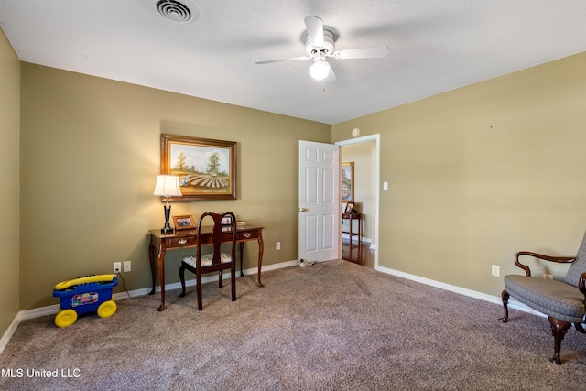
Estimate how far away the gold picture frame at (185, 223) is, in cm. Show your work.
Edge pixels: (173, 222), (194, 222)
Actual size ≈ 24.6 cm
Size in the image = 194 - 173 = 21 px
Focal length ≈ 260 px
Depth = focal length * actual size / size in the image = 260 * 24.6 / 21 = 304.6 cm
